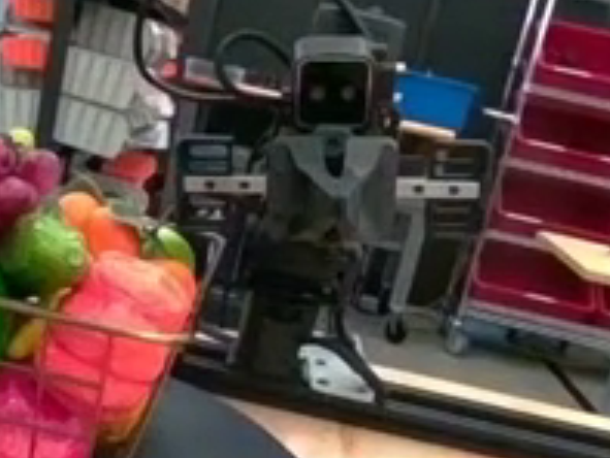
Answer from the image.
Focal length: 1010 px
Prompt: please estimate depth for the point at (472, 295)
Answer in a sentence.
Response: I'd estimate 429.3 cm.

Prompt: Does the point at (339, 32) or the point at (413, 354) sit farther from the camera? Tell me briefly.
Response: The point at (413, 354), by depth.

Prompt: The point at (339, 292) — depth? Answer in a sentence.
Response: It's 76.4 cm away.

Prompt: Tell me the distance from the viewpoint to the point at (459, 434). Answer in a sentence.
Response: The point at (459, 434) sits about 75.2 cm away.

